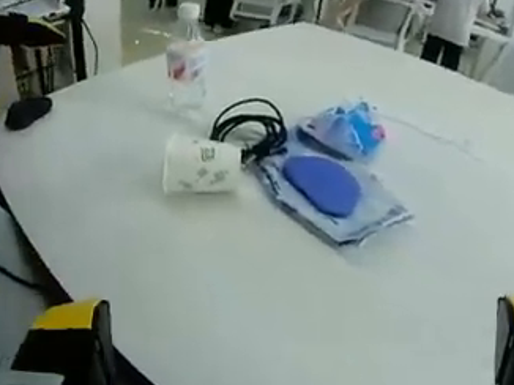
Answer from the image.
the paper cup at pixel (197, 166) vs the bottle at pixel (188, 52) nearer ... the paper cup
